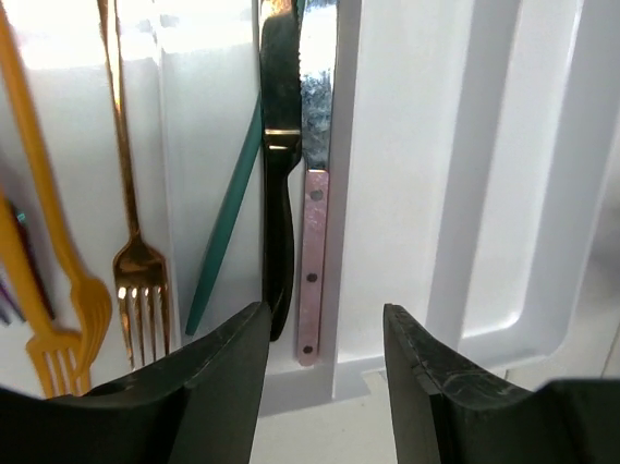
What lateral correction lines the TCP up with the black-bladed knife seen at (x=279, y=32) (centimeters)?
It's 2.3 centimeters left.
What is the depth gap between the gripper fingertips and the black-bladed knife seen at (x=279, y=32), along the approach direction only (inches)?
I'd say 4.8 inches.
